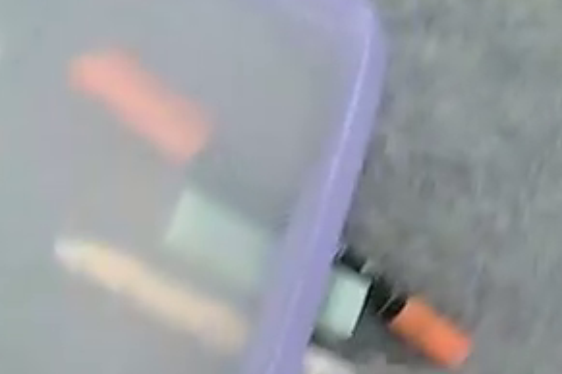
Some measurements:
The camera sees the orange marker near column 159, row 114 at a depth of 25.3 centimeters.
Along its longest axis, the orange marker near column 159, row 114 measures 4.3 centimeters.
